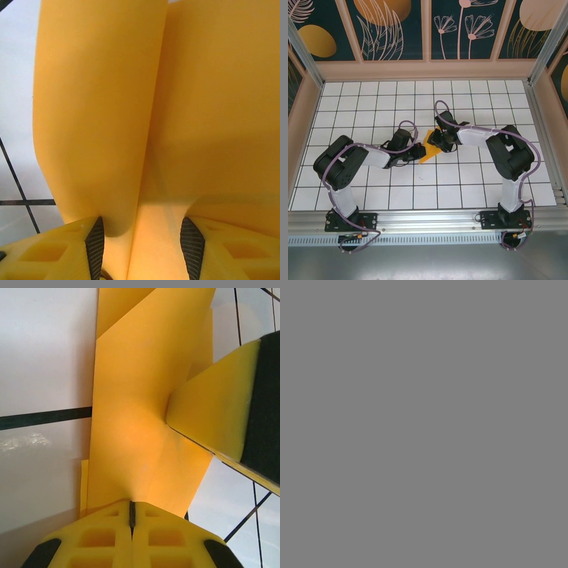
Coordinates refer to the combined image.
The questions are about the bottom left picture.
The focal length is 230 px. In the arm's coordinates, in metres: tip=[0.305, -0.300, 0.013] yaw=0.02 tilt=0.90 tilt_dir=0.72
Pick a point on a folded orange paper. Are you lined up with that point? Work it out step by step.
Folded orange paper: pixel (136, 404)
Going straight down, the gripper lands at: (122, 510)
Gap right in the image ≈ 0.001 m
Gap up in the image ≈ 0.045 m
Image right, in the arm's axes = (cos(yaw), sin(yaw)) = (cos(0.02), sin(0.02)) = (1.000, 0.020)
Image up, in the arm's axes = (-sin(yaw), cos(yaw)) = (-0.020, 1.000)
Move = gap right × image right + gap up × image up = 0.001 × (1.000, 0.020) + 0.045 × (-0.020, 1.000) = (0.000, 0.045) m
New position = tip + move = (0.305, -0.300) + (0.000, 0.045) = (0.305, -0.255) m
Length of the move = √(0.000² + 0.045²) = 0.045 m
Lined up (within 0.02 m)? 0.045 ≥ 0.02, so no
